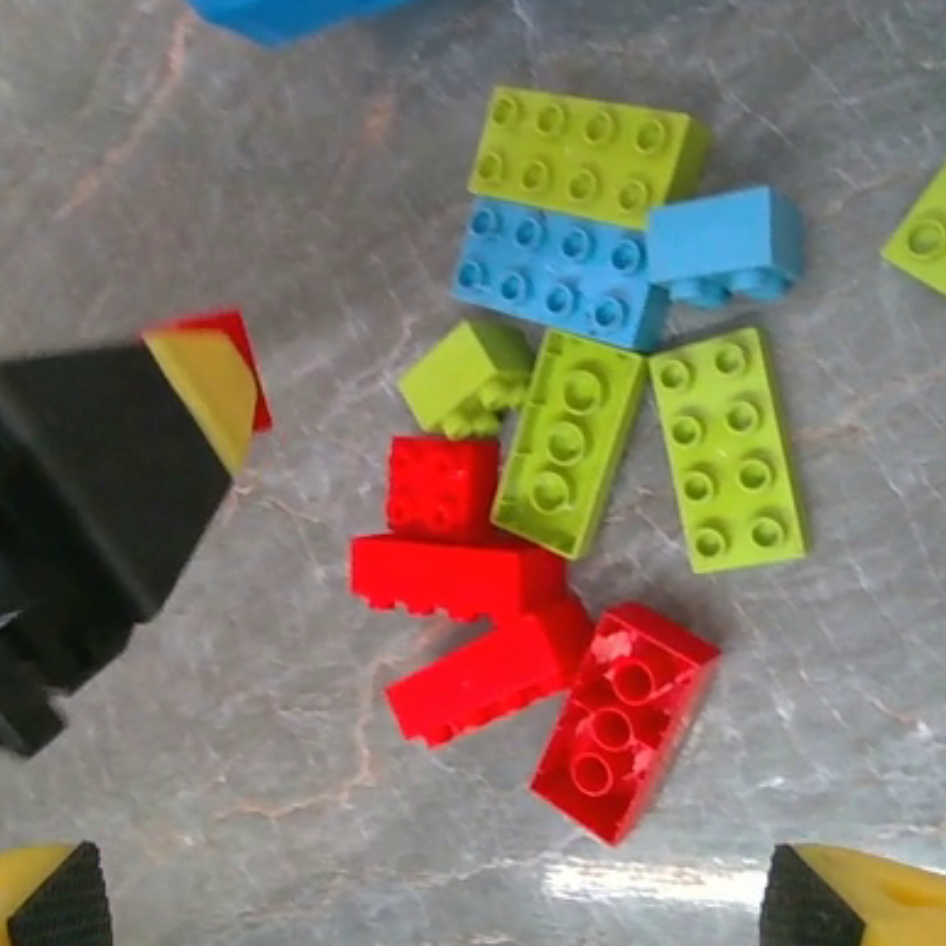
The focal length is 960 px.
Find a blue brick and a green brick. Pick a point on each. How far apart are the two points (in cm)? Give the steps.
Blue brick: at (542, 265), depth ≈ 28.2 cm
Green brick: at (726, 449), depth ≈ 26.5 cm
Offset across the image ≈ 7.4 cm
Depth offset = 28.2 - 26.5 = 1.7 cm
Distance = sqrt(offset across the image^2 + depth offset^2) = sqrt(7.4^2 + 1.7^2) = 7.6 cm
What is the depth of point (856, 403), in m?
0.254
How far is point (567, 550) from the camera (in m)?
0.291
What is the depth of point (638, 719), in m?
0.275
